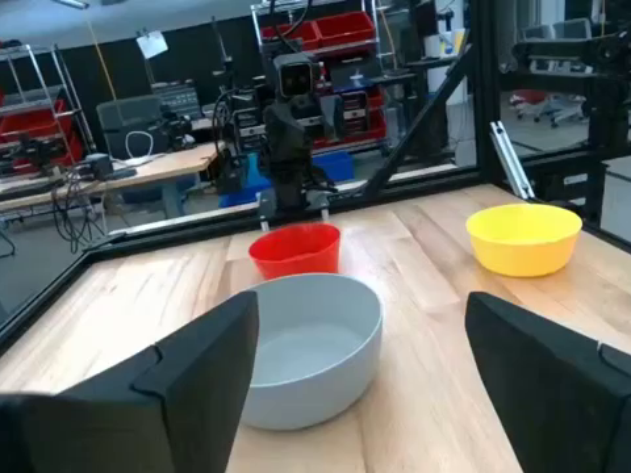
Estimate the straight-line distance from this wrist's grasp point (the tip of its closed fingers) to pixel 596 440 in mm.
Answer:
56

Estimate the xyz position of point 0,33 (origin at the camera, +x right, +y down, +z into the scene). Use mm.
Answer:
(-2662, -1718, 3651)

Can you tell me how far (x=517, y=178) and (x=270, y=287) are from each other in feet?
1.62

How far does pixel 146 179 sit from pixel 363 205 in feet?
5.21

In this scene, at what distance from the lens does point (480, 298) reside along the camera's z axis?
0.10m

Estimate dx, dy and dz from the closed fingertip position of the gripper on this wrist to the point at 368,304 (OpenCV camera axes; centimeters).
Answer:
(3.5, 4.0, 26.9)

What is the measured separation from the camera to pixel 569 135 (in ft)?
11.88

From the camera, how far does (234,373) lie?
0.282 feet

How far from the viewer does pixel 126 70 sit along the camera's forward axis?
12.429ft

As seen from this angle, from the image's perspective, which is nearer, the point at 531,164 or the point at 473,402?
the point at 473,402

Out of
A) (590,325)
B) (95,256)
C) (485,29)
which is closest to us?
(590,325)

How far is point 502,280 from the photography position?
46.5cm

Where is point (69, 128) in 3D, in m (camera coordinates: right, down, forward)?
(-2.003, -0.882, 3.495)

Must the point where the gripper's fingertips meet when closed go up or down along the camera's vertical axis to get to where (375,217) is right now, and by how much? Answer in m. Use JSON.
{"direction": "up", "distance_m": 0.053}

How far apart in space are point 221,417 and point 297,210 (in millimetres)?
687

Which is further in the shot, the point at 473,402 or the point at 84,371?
the point at 84,371

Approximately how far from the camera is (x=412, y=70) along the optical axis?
364.6 centimetres

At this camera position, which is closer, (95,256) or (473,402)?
(473,402)

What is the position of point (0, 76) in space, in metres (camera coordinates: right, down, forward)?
(-2.668, -1.354, 3.655)

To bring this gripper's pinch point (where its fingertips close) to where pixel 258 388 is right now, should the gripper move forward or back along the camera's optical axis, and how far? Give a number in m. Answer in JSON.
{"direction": "forward", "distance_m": 0.178}

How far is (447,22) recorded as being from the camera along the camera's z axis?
365.7cm

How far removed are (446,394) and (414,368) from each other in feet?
0.13

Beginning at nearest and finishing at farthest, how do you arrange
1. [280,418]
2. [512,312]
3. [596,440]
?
[596,440] → [512,312] → [280,418]

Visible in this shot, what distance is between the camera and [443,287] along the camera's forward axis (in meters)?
0.48

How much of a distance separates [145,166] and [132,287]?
6.033ft

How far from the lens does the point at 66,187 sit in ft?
6.86

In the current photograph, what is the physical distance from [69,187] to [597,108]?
84.95 inches
